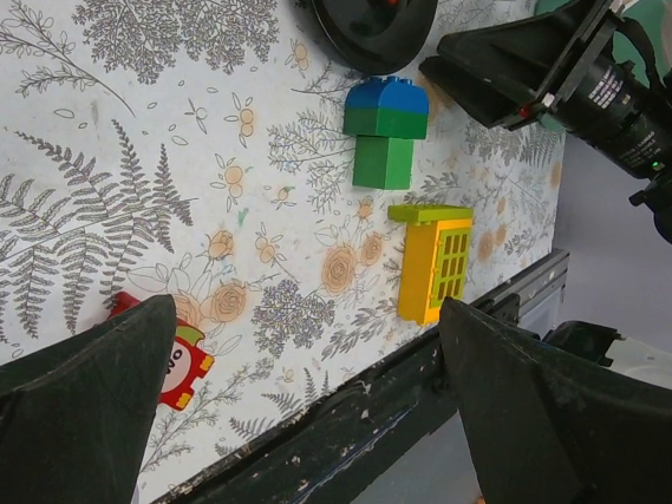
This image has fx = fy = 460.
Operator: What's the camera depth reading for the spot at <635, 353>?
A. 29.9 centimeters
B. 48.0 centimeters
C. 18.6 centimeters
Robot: B. 48.0 centimeters
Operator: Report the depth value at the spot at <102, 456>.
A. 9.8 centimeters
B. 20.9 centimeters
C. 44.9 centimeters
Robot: A. 9.8 centimeters
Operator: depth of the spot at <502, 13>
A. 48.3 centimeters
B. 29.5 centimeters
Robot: A. 48.3 centimeters
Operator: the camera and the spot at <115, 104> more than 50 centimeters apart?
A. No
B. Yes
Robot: A. No
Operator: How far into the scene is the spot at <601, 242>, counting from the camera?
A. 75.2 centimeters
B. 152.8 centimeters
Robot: A. 75.2 centimeters
